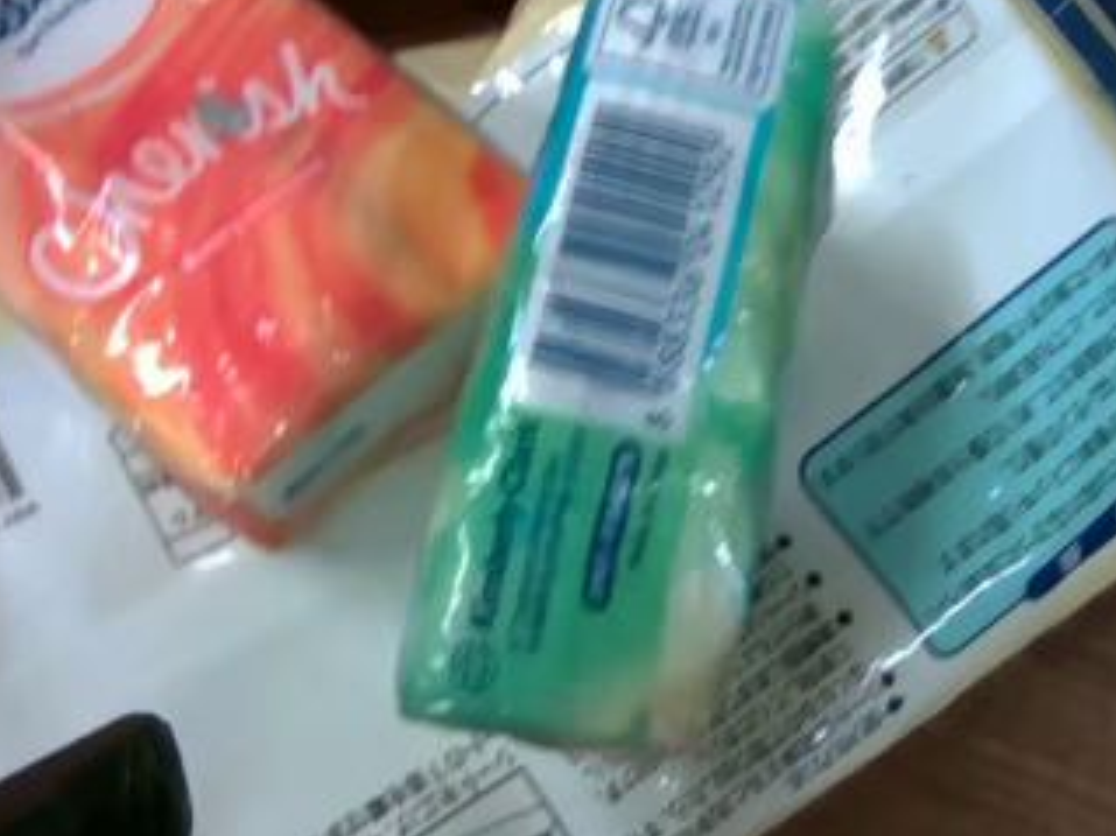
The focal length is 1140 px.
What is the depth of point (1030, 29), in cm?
16.1
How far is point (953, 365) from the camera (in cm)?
15.3
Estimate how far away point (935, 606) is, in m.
0.145
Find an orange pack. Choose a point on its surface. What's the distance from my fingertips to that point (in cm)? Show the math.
Where the fingertips would meet: pixel (728, 774), depth ≈ 9.5 cm
Orange pack: pixel (162, 152), depth ≈ 12.9 cm
Ahead = object depth - fingertip depth = 12.9 - 9.5 = 3.4 cm
Right of the fingertips ≈ -6.5 cm
Down from the fingertips ≈ -5.8 cm
Total distance = √(ahead² + right² + down²) = √(3.4² + (-6.5)² + (-5.8)²) = 9.4 cm
